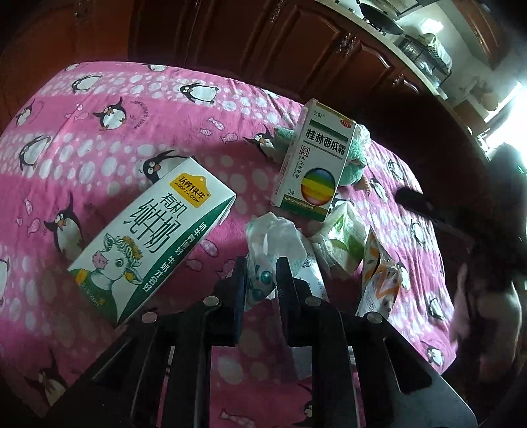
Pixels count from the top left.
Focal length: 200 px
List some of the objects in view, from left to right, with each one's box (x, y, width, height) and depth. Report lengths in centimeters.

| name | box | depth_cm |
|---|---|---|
| green white milk carton | [68, 158, 168, 168] | 9.3 |
| green white milk carton | [271, 99, 87, 122] | 17.0 |
| green plush toy | [272, 125, 99, 70] | 20.8 |

